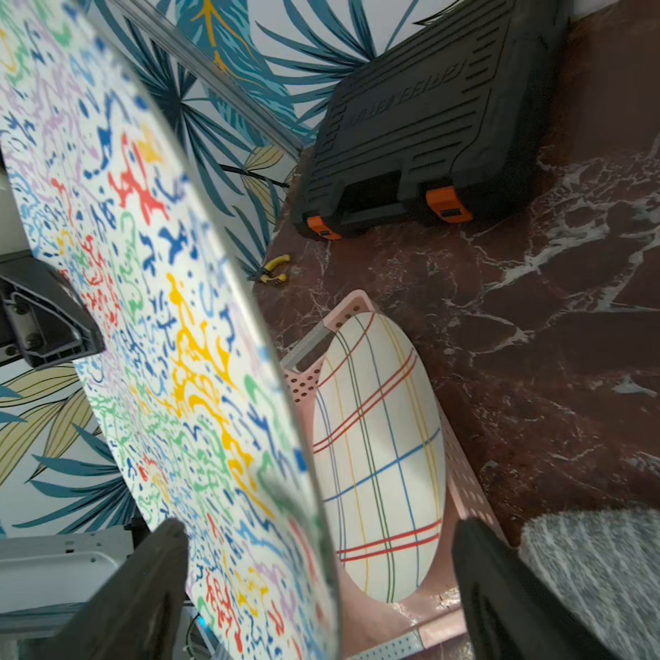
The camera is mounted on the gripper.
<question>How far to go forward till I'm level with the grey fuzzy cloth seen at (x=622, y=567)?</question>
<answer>Moving straight along its axis, the tool tip reaches the level of the grey fuzzy cloth after 7.7 centimetres.</answer>
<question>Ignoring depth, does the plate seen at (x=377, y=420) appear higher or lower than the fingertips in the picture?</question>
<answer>In the picture, the plate seen at (x=377, y=420) appears higher than the fingertips.</answer>
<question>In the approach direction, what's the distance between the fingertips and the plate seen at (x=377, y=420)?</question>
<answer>The plate seen at (x=377, y=420) lies ahead of the gripper tips, along the gripper axis, by 22.8 centimetres.</answer>
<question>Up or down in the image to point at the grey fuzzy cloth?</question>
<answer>To point right at the grey fuzzy cloth, the image-frame shift for the gripper is down.</answer>
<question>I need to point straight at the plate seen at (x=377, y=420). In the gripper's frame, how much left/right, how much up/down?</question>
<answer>The in-plane displacement from the gripper axis to the plate seen at (x=377, y=420) amounts to 5.6 centimetres to the right and 15.6 centimetres down.</answer>
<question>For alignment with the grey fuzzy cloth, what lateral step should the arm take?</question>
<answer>The left-right offset of the grey fuzzy cloth with respect to the end effector is 18.2 centimetres to the right.</answer>
